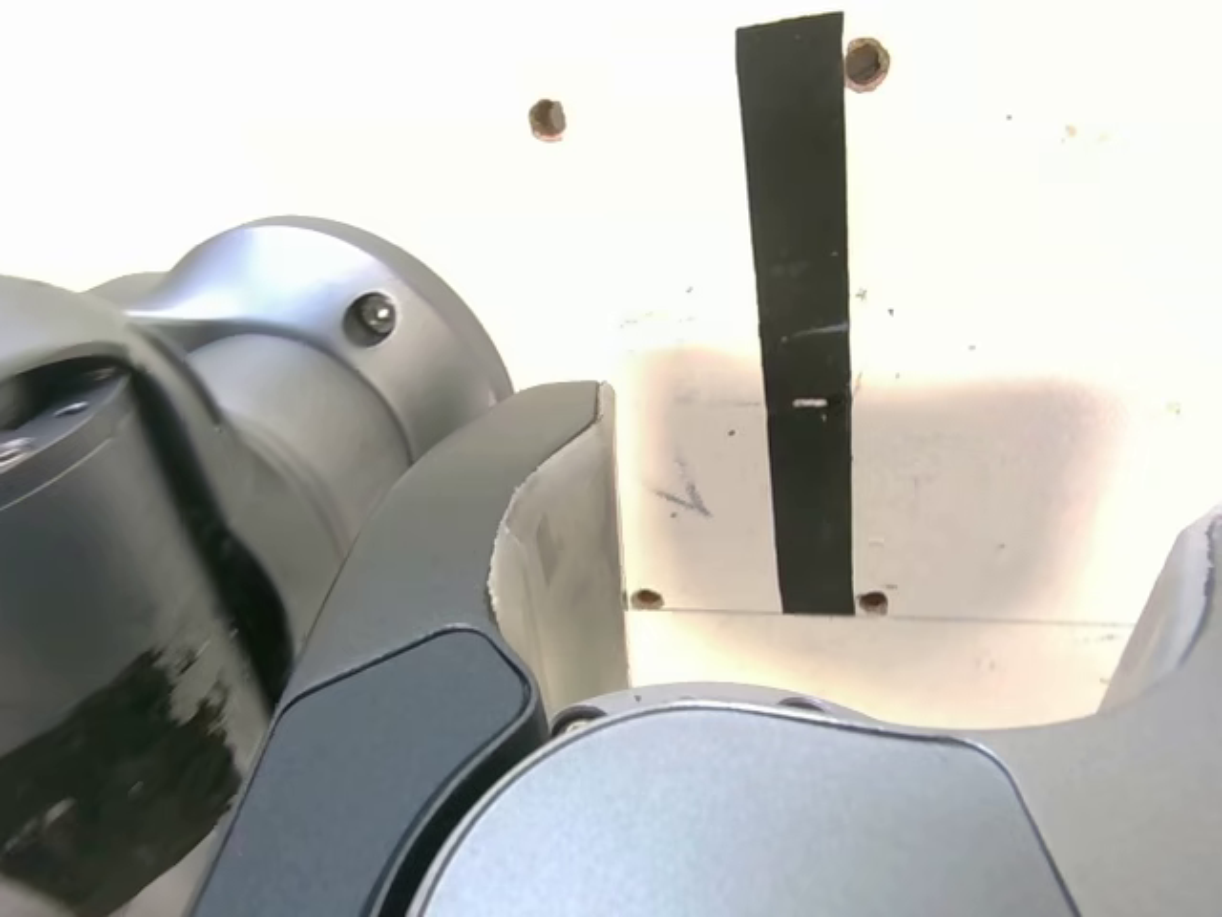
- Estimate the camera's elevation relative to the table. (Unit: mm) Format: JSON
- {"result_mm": 166}
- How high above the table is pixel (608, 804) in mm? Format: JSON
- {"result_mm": 134}
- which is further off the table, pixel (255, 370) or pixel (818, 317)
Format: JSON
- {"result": "pixel (255, 370)"}
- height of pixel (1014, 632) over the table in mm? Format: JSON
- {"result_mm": 0}
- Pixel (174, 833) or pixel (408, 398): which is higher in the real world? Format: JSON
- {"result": "pixel (174, 833)"}
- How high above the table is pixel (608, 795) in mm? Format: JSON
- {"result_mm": 134}
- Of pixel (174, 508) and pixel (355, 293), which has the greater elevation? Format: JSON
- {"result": "pixel (174, 508)"}
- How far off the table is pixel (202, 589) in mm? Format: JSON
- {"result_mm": 89}
